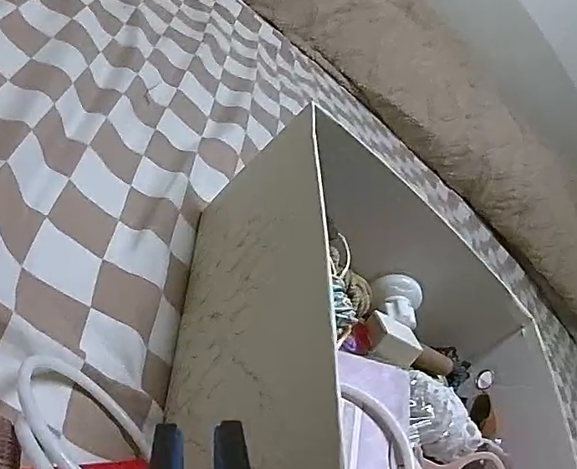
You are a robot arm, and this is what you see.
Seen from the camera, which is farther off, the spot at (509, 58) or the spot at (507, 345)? The spot at (509, 58), it's more distant.
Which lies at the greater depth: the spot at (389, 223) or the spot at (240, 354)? It's the spot at (389, 223).
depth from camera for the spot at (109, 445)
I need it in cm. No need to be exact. Somewhere near 20 cm.
